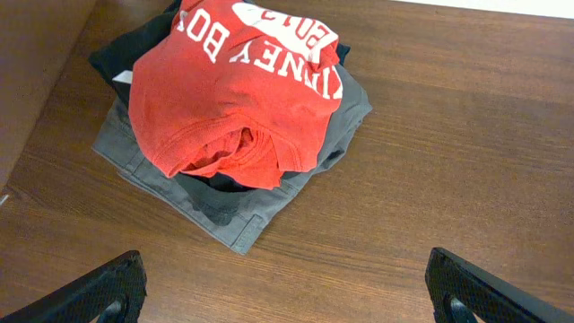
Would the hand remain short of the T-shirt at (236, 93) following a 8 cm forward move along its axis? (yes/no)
yes
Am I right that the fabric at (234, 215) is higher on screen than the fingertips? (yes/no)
yes
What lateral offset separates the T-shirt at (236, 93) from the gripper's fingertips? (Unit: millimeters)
48 mm left
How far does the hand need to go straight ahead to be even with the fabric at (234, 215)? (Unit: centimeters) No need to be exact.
~20 cm
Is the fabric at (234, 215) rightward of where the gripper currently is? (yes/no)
no
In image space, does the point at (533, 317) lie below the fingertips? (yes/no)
yes
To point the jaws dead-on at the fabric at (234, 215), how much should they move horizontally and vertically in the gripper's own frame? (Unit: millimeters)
61 mm left, 129 mm down
